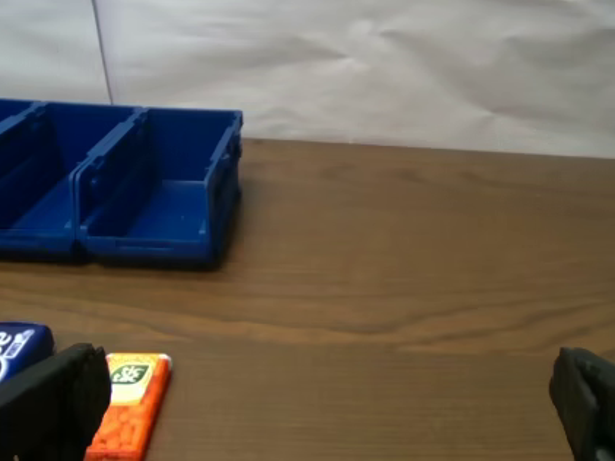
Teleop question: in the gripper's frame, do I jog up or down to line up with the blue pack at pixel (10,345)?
Down
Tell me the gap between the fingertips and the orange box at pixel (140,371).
About 215 mm
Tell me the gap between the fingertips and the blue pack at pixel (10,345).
About 260 mm
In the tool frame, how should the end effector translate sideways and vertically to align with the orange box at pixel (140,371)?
113 mm to the left, 140 mm down
